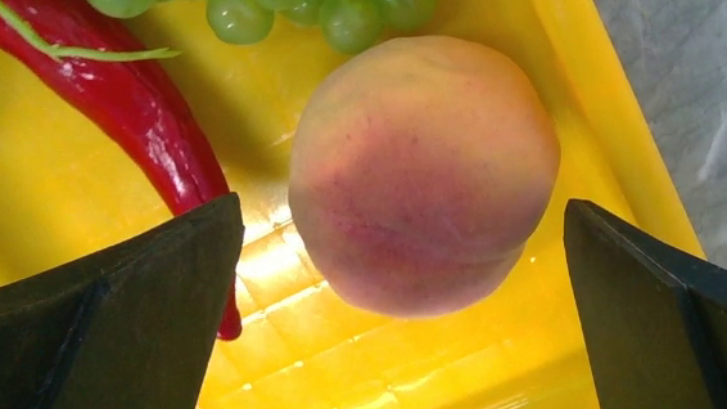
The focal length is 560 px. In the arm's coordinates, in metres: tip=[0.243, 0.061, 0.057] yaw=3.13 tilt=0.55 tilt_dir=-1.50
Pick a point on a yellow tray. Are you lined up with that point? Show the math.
Yellow tray: at (337, 378)
Spot straight below the gripper: (403, 208)
Error right in the picture ~ -0.035 m
Error up in the picture ~ -0.103 m
Picture right, in the arm's axes = (cos(yaw), sin(yaw)) = (cos(3.13), sin(3.13)) = (-1.000, 0.012)
Picture up, in the arm's axes = (-sin(yaw), cos(yaw)) = (-0.012, -1.000)
Move = error right * picture right + error up * picture up = -0.035 * (-1.000, 0.012) + (-0.103) * (-0.012, -1.000) = (0.036, 0.103) m
New position = tip + move = (0.243, 0.061) + (0.036, 0.103) = (0.279, 0.164) m
Length of the move = sqrt(0.036**2 + 0.103**2) = 0.109 m
Lined up (within 0.02 m)? 0.109 >= 0.02, so no
